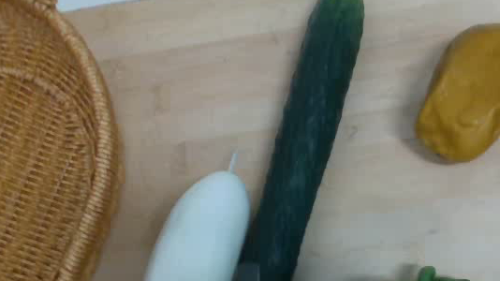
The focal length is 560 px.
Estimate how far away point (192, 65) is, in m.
0.410
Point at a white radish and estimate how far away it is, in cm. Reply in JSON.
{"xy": [192, 252], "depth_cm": 33.0}
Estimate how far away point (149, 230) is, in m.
0.391
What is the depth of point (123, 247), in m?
0.391
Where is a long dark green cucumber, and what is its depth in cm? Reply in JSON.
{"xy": [304, 157], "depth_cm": 35.0}
